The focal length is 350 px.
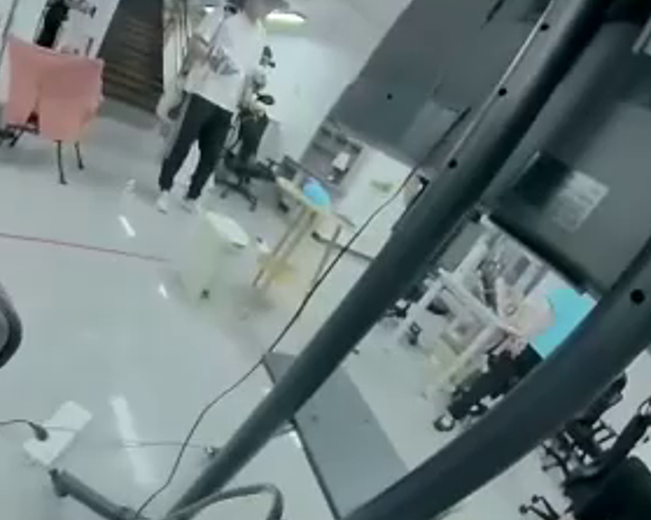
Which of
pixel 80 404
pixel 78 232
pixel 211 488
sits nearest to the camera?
pixel 211 488

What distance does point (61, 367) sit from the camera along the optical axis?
90.3cm

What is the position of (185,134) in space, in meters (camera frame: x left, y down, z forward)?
(0.995, -0.983, 2.532)

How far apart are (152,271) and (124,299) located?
14.19 inches

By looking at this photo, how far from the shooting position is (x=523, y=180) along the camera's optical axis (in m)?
0.408

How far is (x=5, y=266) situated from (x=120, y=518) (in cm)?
118.3

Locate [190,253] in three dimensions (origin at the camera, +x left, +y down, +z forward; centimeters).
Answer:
(69.6, -5.5, 177.2)

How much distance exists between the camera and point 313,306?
2.631 meters

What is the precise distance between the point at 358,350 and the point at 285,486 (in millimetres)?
1439

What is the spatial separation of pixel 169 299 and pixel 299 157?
341.0 centimetres

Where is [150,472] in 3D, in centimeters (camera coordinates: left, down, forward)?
(48.7, 60.4, 80.4)

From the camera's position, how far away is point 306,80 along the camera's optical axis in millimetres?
4360

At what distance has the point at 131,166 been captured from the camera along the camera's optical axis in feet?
9.938

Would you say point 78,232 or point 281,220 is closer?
point 78,232

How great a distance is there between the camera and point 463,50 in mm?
583

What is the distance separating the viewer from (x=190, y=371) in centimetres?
128.1

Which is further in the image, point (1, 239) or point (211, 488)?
point (1, 239)

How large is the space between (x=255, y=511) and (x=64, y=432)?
0.643m

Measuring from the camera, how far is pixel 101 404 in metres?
0.888

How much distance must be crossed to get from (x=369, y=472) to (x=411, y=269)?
0.320 metres

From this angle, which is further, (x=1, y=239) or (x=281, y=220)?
(x=281, y=220)

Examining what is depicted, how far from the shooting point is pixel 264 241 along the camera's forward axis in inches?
126.19

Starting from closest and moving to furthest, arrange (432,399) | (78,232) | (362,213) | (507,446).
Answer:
1. (507,446)
2. (78,232)
3. (432,399)
4. (362,213)
